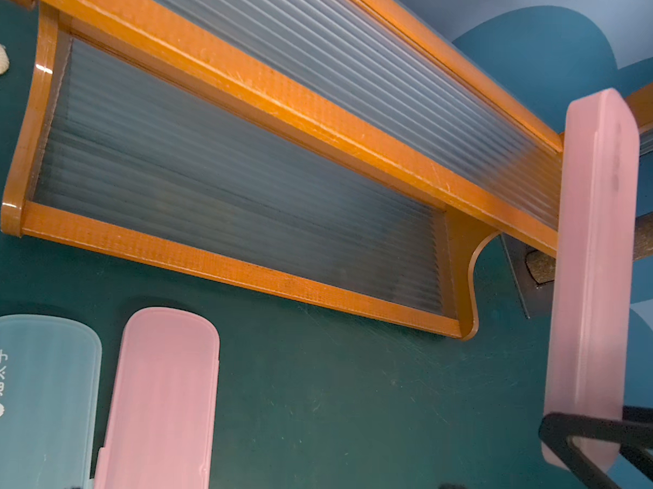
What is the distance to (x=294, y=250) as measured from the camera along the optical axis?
35.7cm

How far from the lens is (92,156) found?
257mm

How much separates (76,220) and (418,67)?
0.276m

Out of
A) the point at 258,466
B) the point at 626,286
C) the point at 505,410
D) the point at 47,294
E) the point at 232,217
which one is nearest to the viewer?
the point at 47,294

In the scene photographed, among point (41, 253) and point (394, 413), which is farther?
point (394, 413)

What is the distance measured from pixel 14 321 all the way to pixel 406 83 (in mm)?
309

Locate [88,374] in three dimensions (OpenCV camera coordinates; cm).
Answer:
(-15.7, 8.0, 20.9)

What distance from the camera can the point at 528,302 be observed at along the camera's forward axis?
2.121 ft

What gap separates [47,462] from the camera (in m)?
0.180

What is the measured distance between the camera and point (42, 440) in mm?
181

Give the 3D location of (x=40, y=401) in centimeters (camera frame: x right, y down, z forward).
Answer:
(-17.4, 8.9, 18.6)

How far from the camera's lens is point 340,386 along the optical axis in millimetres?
354

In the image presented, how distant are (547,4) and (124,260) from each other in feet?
1.868

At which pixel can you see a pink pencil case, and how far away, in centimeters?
[590,275], 23.5 centimeters

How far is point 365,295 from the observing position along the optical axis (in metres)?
0.388

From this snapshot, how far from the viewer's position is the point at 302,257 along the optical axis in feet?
1.179

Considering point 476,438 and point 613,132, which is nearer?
point 613,132

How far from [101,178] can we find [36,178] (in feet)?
0.144
